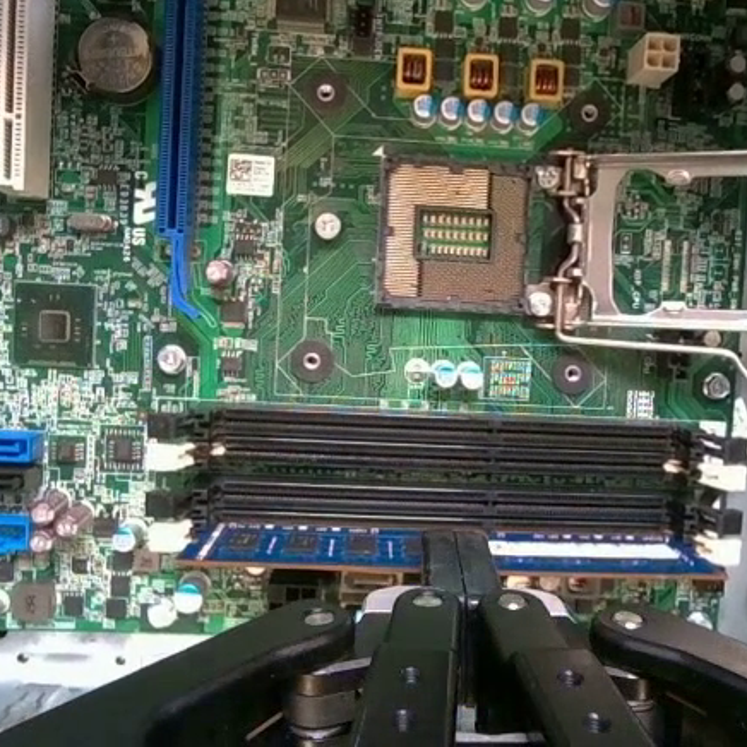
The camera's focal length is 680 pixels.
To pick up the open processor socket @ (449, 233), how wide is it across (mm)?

Just about 41 millimeters.

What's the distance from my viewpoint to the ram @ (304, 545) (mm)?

Looks like 176 millimeters.

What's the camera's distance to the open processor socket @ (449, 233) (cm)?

That's 19.2 centimeters.

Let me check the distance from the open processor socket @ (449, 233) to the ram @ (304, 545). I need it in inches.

Just about 3.7 inches.

